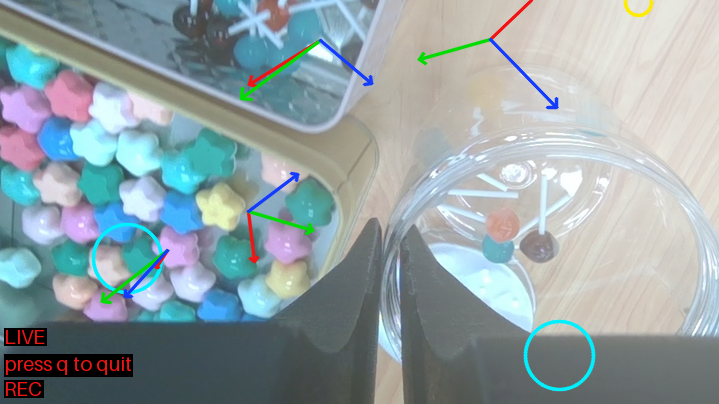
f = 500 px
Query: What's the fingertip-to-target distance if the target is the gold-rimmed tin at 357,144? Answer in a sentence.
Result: Measured from the fingertips, the gold-rimmed tin at 357,144 is 2.9 inches away.
